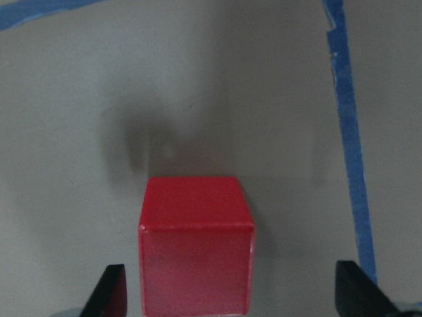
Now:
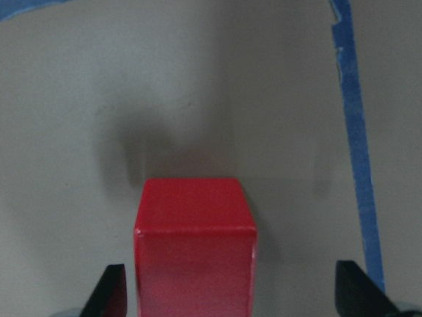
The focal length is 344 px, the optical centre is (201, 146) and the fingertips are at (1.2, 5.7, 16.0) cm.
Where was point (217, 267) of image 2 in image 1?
[217, 261]
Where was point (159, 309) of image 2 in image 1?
[162, 302]
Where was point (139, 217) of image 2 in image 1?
[143, 213]
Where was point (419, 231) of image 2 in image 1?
[409, 228]
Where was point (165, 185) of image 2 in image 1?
[167, 183]
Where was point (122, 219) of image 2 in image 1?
[125, 216]
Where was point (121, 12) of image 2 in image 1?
[126, 19]
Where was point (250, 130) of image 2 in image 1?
[249, 131]
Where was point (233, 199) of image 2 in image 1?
[233, 197]
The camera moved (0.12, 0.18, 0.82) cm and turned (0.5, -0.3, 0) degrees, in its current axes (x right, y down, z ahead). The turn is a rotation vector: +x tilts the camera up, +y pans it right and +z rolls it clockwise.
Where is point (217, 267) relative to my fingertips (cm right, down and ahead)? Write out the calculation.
Same point in image 1: (217, 261)
Lens distortion: small
With the camera's turn undone = (217, 261) rotated by (-0.5, 0.3, 0) degrees = (219, 264)
Parallax in y = 264 − 267 = -3 px, too small to triangulate
Depth ≈ 13.7 cm
Right of the camera = (x − centre x) × depth ÷ focal length = (217 − 201) × 13.7 ÷ 344 = 0.6 cm
Down from the camera = (y − centre y) × depth ÷ focal length = (267 − 146) × 13.7 ÷ 344 = 4.8 cm
Offset = (right, down, depth) − fingertips = (0.6, 4.8, 13.7) − (1.2, 5.7, 16.0) = (-0.6, -0.9, -2.3) cm
If I closed now, would that point be between the fingertips? maybe
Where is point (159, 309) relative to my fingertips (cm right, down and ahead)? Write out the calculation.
Same point in image 1: (162, 302)
Lens distortion: small
With the camera's turn undone = (162, 302) rotated by (-0.5, 0.3, 0) degrees = (164, 306)
Parallax in x = 164 − 159 = 5 px, too small to triangulate
Depth ≈ 14.1 cm
Right of the camera = (x − centre x) × depth ÷ focal length = (159 − 201) × 14.1 ÷ 344 = -1.7 cm
Down from the camera = (y − centre y) × depth ÷ focal length = (309 − 146) × 14.1 ÷ 344 = 6.7 cm
Offset = (right, down, depth) − fingertips = (-1.7, 6.7, 14.1) − (1.2, 5.7, 16.0) = (-2.9, 1.0, -1.9) cm
If I closed now, would that point be between the fingertips? maybe
